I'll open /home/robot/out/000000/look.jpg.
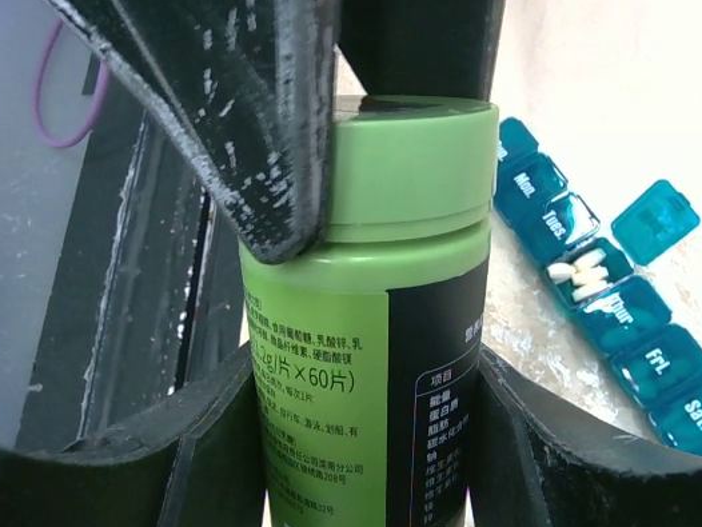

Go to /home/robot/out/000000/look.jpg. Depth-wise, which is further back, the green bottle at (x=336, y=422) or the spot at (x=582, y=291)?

spot at (x=582, y=291)

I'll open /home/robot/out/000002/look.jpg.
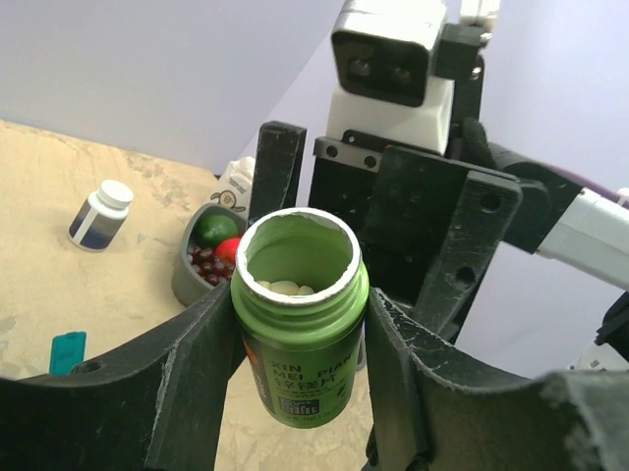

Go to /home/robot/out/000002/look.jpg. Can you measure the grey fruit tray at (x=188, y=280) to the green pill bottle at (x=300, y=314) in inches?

16.8

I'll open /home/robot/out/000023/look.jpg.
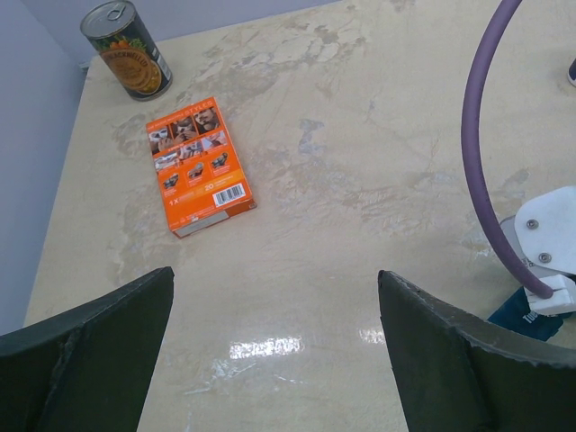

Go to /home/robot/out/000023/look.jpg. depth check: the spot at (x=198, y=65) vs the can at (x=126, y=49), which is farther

spot at (x=198, y=65)

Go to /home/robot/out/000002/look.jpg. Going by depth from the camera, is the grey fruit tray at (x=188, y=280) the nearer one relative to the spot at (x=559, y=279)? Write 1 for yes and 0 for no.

1

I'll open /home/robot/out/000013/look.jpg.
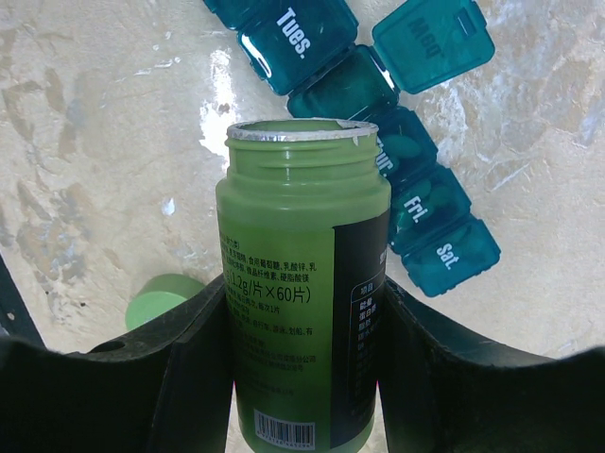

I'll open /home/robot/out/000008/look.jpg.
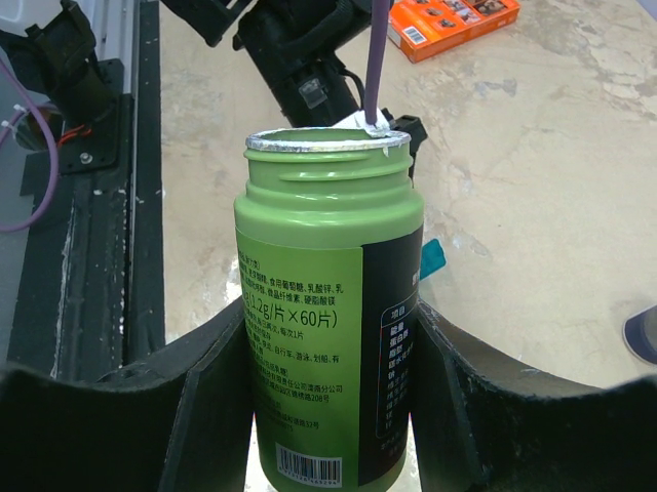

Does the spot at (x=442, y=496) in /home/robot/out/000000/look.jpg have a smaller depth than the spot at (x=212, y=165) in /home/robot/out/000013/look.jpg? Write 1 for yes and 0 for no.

1

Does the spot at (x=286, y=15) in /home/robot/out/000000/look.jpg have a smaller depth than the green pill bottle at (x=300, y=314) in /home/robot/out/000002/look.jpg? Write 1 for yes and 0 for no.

1

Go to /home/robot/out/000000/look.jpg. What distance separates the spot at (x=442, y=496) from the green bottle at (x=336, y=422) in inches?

1.3

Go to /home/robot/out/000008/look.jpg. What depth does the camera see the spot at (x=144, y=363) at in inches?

3.2

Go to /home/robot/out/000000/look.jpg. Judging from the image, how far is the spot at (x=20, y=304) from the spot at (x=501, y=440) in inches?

15.5

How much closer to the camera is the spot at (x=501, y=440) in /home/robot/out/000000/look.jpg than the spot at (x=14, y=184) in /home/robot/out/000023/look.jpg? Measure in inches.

13.4

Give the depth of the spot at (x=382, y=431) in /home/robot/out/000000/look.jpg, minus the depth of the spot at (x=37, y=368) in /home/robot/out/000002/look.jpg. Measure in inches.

-9.9

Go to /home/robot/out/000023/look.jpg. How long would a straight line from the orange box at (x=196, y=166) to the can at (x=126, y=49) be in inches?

7.5

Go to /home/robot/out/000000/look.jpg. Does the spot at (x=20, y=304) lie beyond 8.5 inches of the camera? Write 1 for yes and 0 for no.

1

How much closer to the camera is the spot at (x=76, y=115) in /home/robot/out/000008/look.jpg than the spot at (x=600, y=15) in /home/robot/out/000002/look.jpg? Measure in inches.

4.7

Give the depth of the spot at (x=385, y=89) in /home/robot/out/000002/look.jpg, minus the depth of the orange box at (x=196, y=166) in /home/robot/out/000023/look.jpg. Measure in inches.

-9.9

